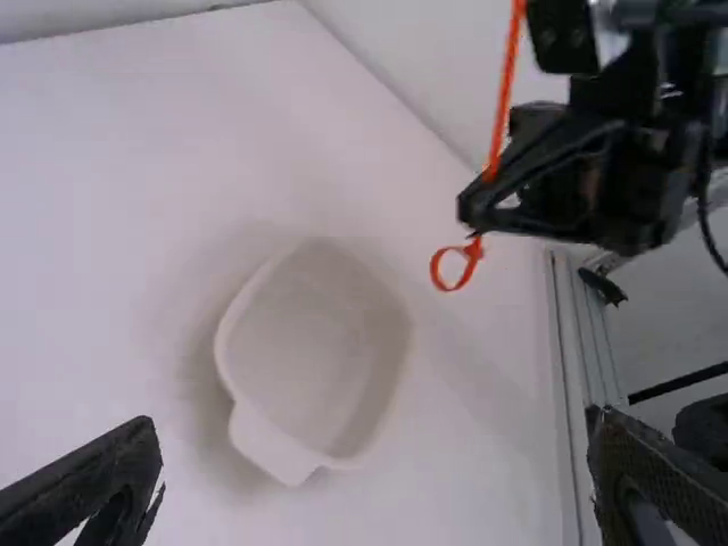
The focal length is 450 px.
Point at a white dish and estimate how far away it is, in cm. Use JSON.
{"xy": [312, 340], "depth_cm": 37.5}
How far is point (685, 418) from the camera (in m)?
0.42
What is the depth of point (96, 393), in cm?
25.4
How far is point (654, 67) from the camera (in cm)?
21.0
